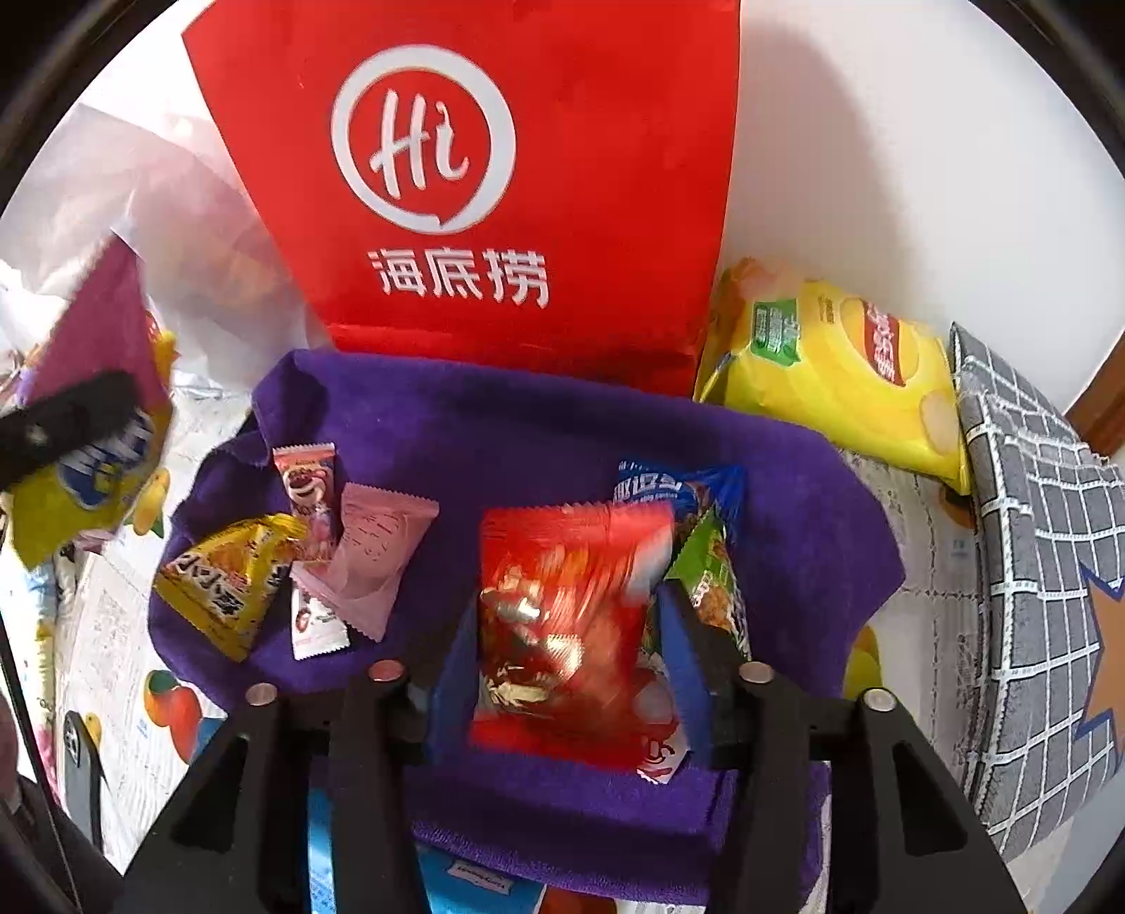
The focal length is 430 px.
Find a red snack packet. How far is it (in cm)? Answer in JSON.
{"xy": [568, 576], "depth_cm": 9.8}
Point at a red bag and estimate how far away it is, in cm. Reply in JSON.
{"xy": [493, 182], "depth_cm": 12.6}
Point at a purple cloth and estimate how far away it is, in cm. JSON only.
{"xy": [470, 439], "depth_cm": 22.6}
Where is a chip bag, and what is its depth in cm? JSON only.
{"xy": [799, 350], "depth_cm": 19.0}
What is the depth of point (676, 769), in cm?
12.5
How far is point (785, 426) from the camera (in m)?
0.181
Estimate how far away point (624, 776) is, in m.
0.143
